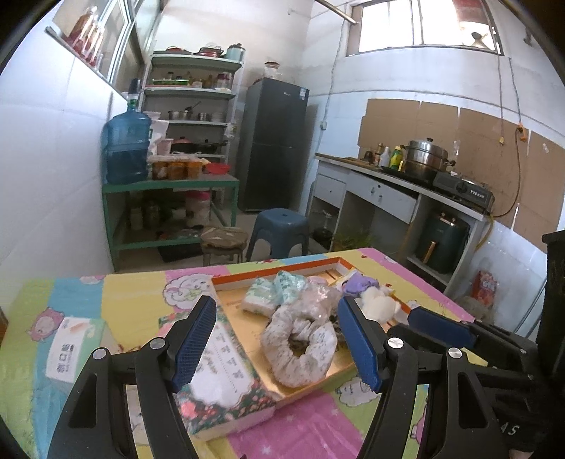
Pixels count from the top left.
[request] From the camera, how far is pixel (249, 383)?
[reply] 0.17 m.
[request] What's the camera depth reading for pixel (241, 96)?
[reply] 2.18 m.
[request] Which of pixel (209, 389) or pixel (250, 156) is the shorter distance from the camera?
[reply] Pixel (209, 389).
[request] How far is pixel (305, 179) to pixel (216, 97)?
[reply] 1.45 m.
